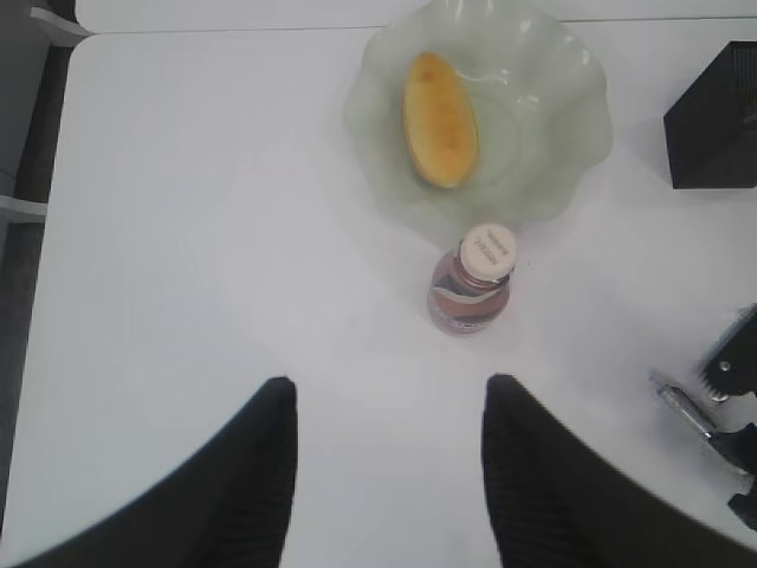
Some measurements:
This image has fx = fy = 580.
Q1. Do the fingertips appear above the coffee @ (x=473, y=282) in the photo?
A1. No.

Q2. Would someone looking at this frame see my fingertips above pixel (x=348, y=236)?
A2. No.

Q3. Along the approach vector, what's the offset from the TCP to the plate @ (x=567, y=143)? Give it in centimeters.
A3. 39.9 cm.

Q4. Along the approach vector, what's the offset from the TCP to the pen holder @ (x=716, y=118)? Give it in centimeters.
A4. 35.4 cm.

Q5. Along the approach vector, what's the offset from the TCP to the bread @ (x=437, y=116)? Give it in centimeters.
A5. 37.7 cm.

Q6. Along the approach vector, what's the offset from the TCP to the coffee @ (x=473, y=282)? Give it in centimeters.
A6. 22.3 cm.

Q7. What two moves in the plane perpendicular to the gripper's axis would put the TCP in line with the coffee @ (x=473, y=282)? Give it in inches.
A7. 2.1 in right / 2.5 in down.

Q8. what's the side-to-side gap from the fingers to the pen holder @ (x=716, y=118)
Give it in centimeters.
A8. 25.0 cm right.

